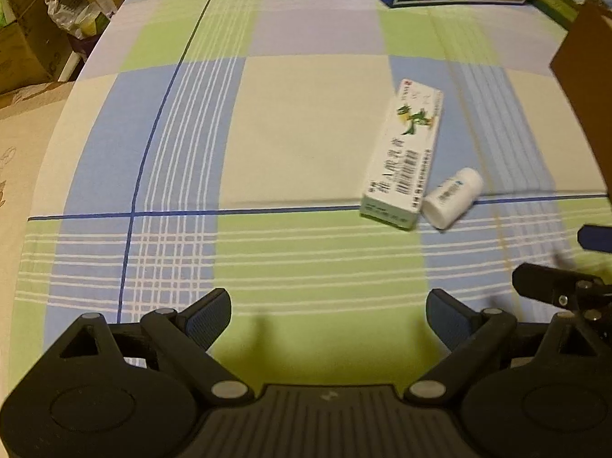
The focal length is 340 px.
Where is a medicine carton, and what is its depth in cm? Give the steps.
Position in the image: (403, 152)
Edges: (375, 147), (432, 160)
Apparent span = √((432 - 375)² + (160 - 147)²) = 58 px
Physical span ≈ 4.3 cm
Distance = focal length · physical span / apparent span = 340 · 4.3 / 58 = 25.2 cm
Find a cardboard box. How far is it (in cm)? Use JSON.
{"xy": [610, 105], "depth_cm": 25.3}
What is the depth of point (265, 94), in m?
0.289
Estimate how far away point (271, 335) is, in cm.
20.4
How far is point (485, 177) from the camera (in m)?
0.266
